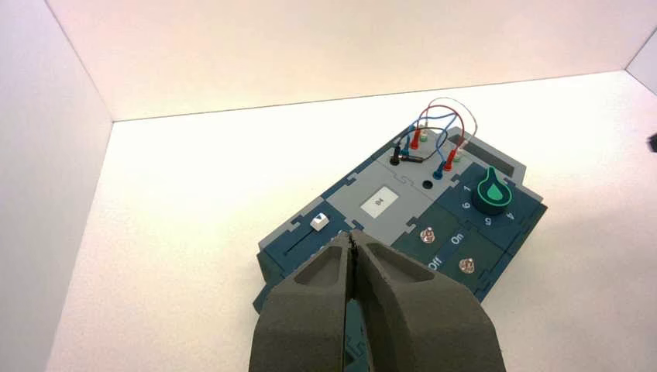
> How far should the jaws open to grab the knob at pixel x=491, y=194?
approximately 0.042 m
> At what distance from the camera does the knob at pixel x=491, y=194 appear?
approximately 0.412 m
